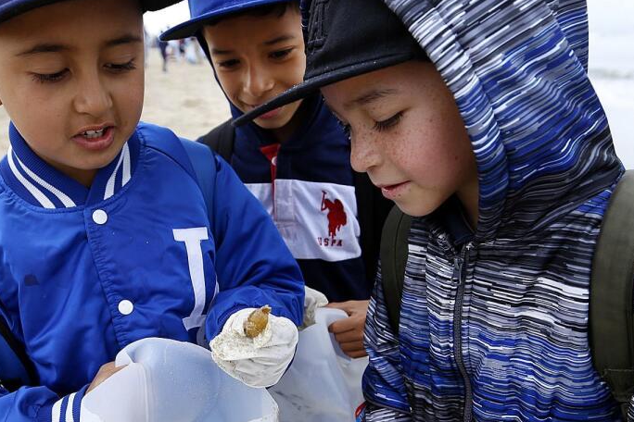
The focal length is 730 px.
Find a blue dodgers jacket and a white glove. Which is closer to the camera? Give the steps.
Blue dodgers jacket: at (78, 304), depth: about 70.5 cm
White glove: at (255, 350), depth: about 62.2 cm
Depths: 62.2 < 70.5
Closer: white glove
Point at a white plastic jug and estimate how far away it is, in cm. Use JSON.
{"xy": [321, 403], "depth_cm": 84.2}
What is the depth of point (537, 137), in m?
0.556
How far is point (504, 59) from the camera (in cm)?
54.0
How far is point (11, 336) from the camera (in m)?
0.716
